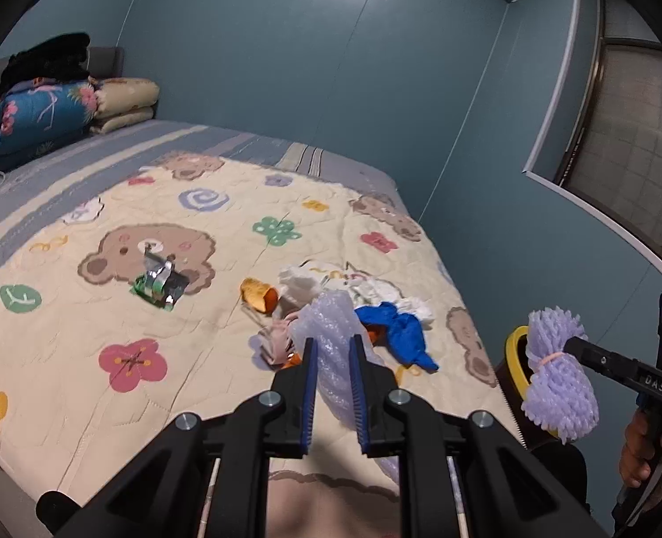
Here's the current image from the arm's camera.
How far off is the spot at pixel (445, 179) from whoever took this picture? Tell me briefly.
Estimated at 157.6 centimeters.
Find the depth of the spot at pixel (134, 374). Tell me briefly.
About 20.6 centimeters from the camera.
So how much further back is the spot at pixel (432, 344) than the bed at (110, 324), then? Tell me briefly.
The gap is 14.1 centimeters.
Next: the pink rag at (275, 341) or the orange cup at (259, 293), which is closer to the camera? Tell me briefly.
The pink rag is in front.
Which is further off, the spot at pixel (130, 240) or the spot at pixel (221, 146)? Tell me briefly.
The spot at pixel (221, 146) lies farther out.
How far off is the spot at pixel (271, 317) from whoever took this picture? Tell me briefly.
It's roughly 35.1 centimeters from the lens.
